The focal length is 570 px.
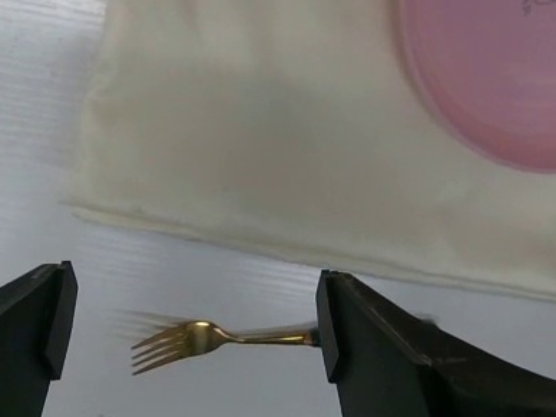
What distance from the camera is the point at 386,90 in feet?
0.969

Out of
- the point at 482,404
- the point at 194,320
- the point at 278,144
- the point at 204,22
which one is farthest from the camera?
the point at 194,320

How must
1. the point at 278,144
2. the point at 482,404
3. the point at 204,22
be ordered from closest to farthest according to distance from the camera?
1. the point at 482,404
2. the point at 204,22
3. the point at 278,144

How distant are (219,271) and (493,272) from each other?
0.163 metres

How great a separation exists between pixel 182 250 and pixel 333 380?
0.181 m

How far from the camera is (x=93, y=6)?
256 mm

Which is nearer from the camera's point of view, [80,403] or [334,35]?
[334,35]

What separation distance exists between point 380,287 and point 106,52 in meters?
0.207

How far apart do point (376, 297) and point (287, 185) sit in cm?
18.3

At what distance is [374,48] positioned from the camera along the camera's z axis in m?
0.286

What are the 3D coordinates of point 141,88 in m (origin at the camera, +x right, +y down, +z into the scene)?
(-0.066, -0.058, 0.267)

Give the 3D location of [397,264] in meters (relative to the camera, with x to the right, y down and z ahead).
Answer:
(0.068, 0.032, 0.335)

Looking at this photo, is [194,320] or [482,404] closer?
[482,404]

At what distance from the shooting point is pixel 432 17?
286mm

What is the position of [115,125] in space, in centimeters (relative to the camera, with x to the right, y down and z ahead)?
(-8.0, -4.1, 27.1)

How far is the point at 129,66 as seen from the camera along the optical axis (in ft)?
0.863

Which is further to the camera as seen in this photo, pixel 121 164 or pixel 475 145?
pixel 475 145

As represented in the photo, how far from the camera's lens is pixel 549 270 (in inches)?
14.09

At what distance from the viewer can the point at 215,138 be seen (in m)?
0.283

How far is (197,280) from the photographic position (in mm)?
319

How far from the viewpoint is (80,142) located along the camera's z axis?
0.268m

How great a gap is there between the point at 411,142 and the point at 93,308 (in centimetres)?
19.8

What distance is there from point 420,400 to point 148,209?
225 millimetres
